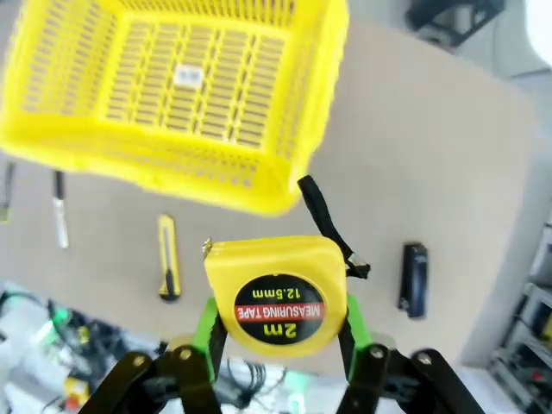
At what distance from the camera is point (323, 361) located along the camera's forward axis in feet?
1.59

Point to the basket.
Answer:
[155, 168]

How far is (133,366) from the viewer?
0.09 m

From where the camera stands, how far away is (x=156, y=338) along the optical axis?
50.6cm

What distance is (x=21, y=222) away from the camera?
48.6cm

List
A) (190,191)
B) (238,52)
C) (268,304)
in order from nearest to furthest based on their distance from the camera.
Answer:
1. (268,304)
2. (190,191)
3. (238,52)

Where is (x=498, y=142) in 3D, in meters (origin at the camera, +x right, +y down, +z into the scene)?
(0.367, -0.118, 0.397)

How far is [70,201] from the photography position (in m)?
0.46

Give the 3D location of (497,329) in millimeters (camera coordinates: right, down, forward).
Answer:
(1173, 577, 1229)

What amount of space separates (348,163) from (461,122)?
19.2 cm

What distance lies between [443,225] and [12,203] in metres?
0.79

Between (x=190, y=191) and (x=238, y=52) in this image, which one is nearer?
(x=190, y=191)

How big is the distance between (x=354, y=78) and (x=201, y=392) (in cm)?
43.3

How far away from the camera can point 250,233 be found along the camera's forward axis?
445 mm

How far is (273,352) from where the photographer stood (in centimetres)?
12.3

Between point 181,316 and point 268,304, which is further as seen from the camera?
point 181,316

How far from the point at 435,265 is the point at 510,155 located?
0.734 feet

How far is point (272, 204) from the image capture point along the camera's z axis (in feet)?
0.85
